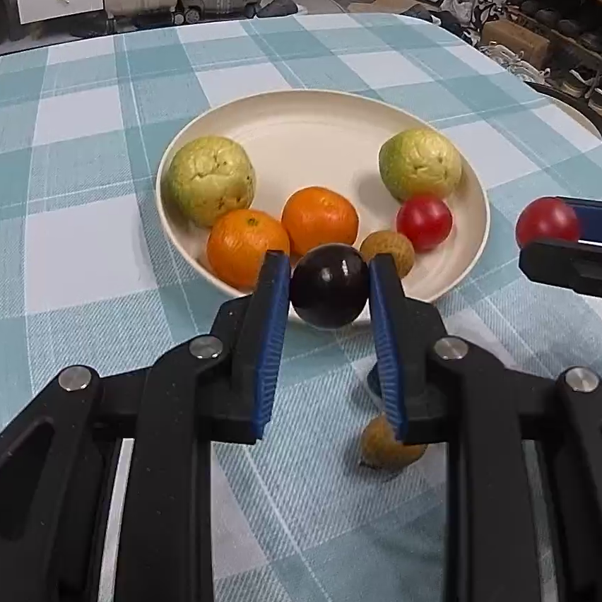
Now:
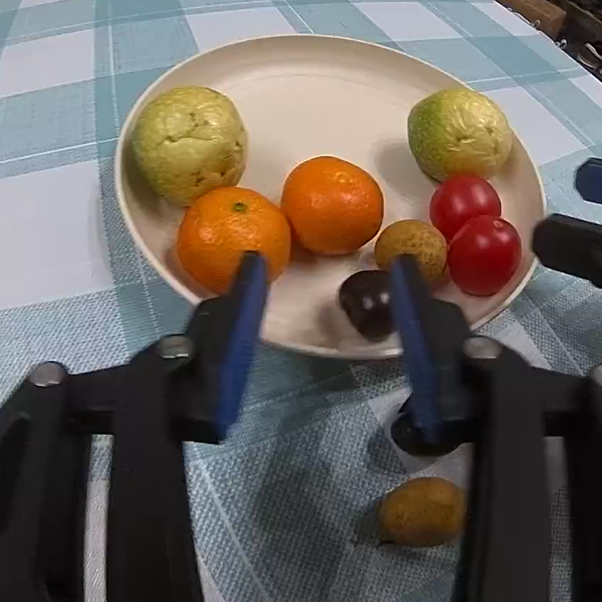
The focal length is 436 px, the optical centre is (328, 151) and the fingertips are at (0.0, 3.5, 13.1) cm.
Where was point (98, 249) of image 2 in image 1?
[142, 259]
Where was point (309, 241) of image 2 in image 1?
[302, 246]
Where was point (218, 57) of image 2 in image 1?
[228, 111]
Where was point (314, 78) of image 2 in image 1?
[305, 125]
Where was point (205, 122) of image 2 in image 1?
[225, 162]
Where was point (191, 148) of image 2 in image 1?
[214, 181]
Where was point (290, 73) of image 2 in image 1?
[286, 121]
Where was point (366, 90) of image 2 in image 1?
[347, 133]
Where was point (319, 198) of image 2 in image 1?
[308, 216]
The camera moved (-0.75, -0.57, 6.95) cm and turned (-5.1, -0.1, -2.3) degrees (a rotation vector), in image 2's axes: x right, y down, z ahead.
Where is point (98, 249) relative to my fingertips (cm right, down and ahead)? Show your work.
Match in image 1: (142, 259)
Lens distortion: too large to triangulate
Estimated depth: about 18.3 cm
Right of the camera: about -11.0 cm
Down from the camera: about 4.6 cm
Offset = (right, down, depth) - fingertips = (-11.0, 4.6, 18.3) - (0.0, 3.5, 13.1) = (-11.0, 1.1, 5.2) cm
Would the fingertips close on that exact spot? no
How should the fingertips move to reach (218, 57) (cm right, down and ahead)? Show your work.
Match in image 1: (228, 111)
Lens distortion: too large to triangulate
Estimated depth: about 26.8 cm
Right of the camera: about -7.0 cm
Down from the camera: about -6.0 cm
Offset = (right, down, depth) - fingertips = (-7.0, -6.0, 26.8) - (0.0, 3.5, 13.1) = (-7.0, -9.5, 13.7) cm
Would the fingertips close on that exact spot? no
